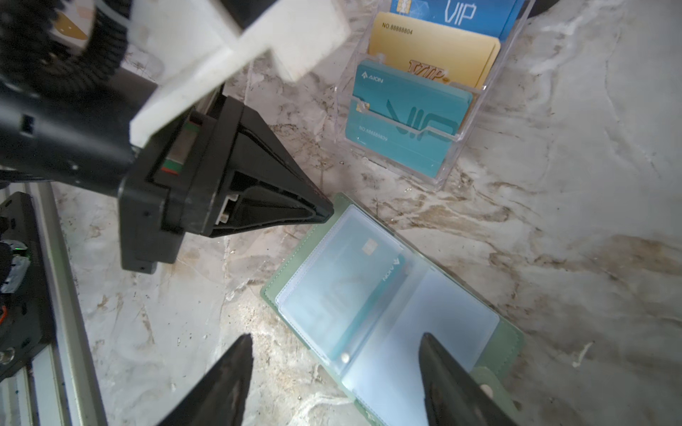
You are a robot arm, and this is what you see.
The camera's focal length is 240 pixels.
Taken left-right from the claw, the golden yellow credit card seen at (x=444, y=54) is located 79 mm right.
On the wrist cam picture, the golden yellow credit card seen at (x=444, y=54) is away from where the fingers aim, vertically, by 104 mm up.
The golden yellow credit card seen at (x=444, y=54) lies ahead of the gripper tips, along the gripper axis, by 135 mm.
